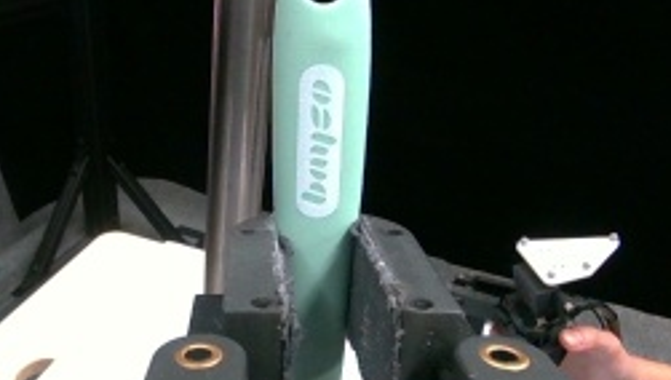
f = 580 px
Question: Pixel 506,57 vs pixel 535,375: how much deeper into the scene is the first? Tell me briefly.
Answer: Relative to pixel 535,375, pixel 506,57 is further back by 1123 mm.

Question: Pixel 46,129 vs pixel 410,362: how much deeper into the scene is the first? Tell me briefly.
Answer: Relative to pixel 410,362, pixel 46,129 is further back by 1661 mm.

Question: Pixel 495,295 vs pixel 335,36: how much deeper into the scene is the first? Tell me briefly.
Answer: Relative to pixel 335,36, pixel 495,295 is further back by 435 mm.

